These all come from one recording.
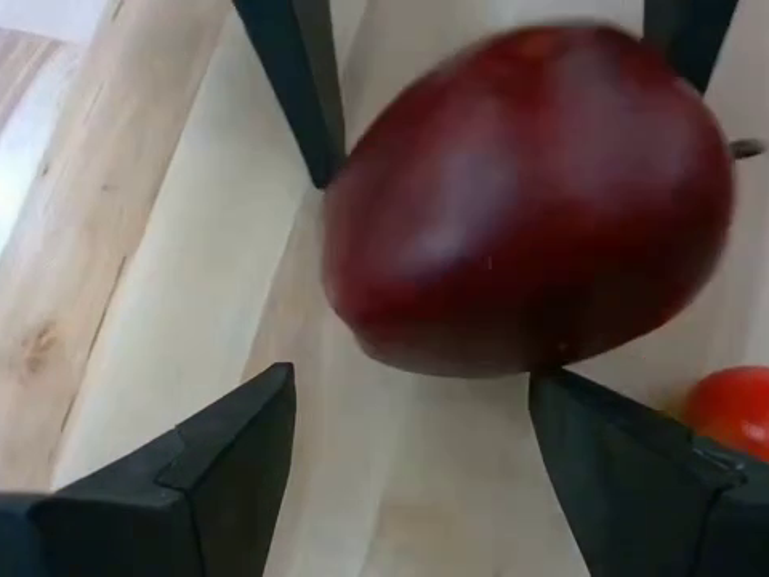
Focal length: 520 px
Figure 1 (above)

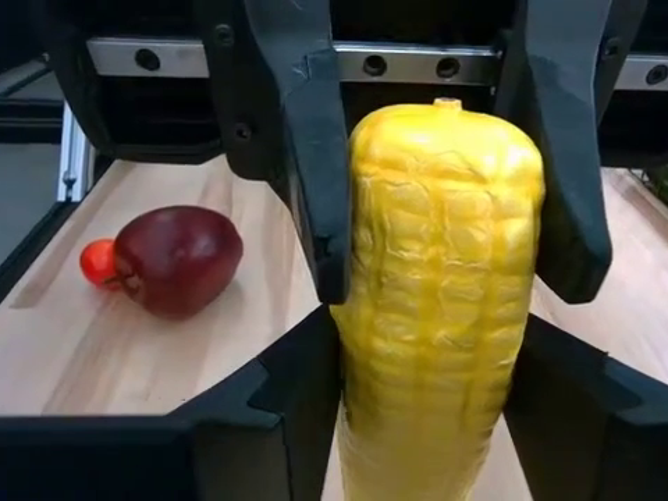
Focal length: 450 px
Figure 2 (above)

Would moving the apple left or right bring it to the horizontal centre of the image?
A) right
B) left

A) right

